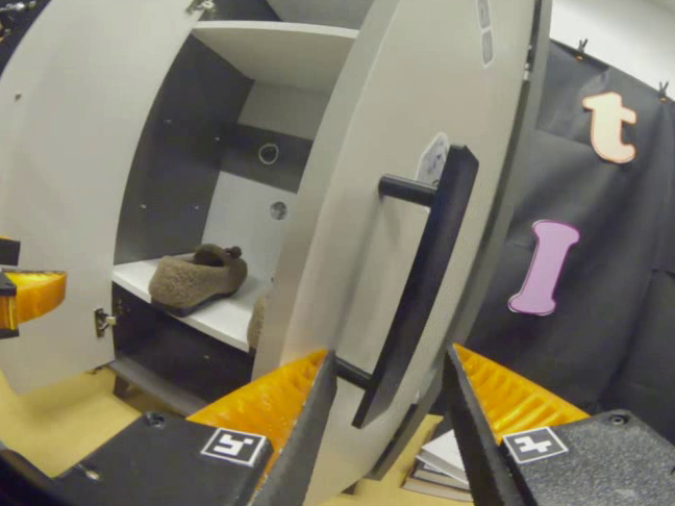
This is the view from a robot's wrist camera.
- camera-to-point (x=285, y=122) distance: 65.8 cm
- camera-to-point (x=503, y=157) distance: 28.3 cm
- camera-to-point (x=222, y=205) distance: 70.6 cm
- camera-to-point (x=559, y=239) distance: 80.4 cm
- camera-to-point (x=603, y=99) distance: 67.8 cm
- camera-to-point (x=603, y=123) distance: 69.3 cm
